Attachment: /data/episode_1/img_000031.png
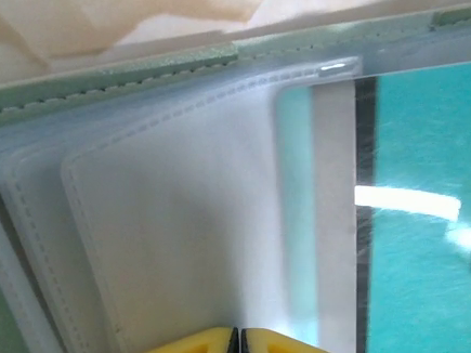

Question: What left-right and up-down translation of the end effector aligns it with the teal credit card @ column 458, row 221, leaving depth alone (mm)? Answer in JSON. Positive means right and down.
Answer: {"right_mm": 48, "down_mm": -26}

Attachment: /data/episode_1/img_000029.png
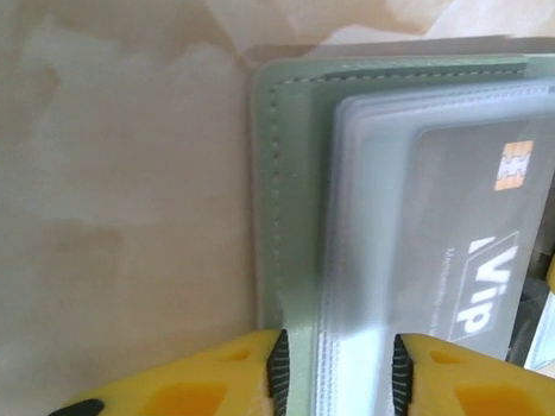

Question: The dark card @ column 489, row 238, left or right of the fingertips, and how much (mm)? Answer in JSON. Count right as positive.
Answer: {"right_mm": 33}

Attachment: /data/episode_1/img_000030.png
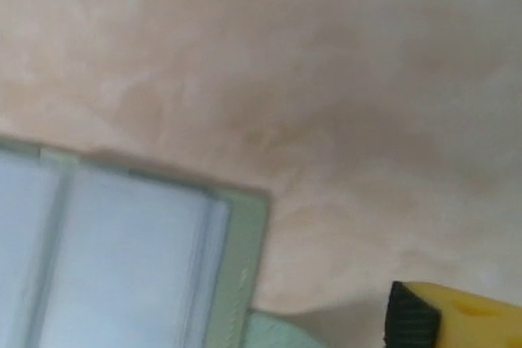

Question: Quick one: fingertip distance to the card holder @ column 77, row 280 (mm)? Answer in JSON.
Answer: {"value_mm": 129}

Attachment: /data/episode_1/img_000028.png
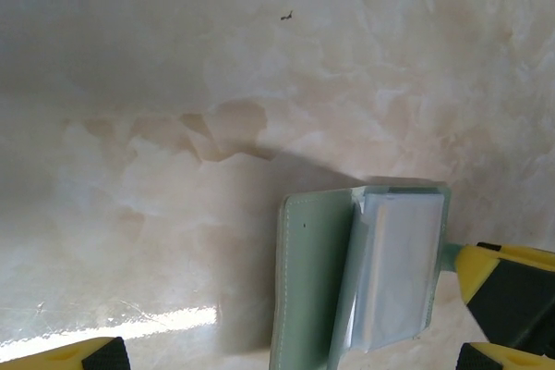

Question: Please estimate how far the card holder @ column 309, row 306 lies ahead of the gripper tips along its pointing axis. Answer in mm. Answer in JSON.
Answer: {"value_mm": 72}

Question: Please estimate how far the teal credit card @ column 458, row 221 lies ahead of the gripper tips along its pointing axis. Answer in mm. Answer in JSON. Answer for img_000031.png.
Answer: {"value_mm": 11}

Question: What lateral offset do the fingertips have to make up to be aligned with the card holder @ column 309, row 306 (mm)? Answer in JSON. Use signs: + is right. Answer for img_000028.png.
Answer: {"right_mm": 9}

